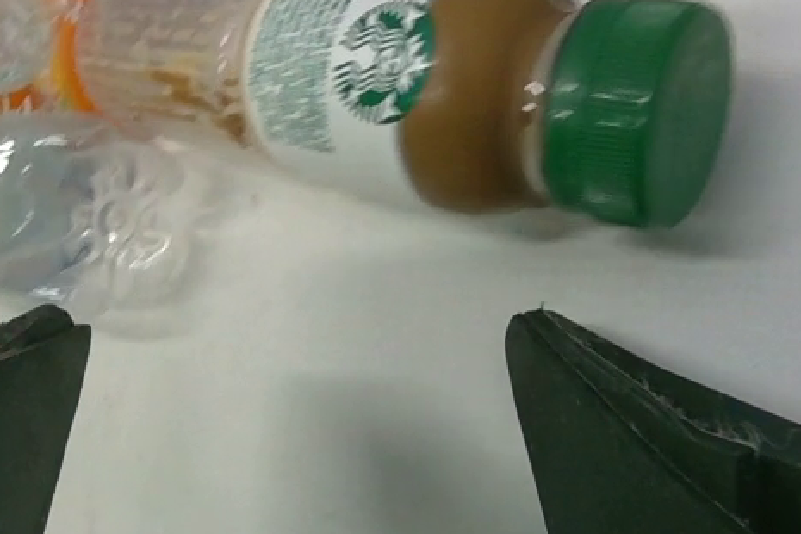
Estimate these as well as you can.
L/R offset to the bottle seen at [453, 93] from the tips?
Right 28 mm.
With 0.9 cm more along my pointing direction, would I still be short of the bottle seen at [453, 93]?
Yep.
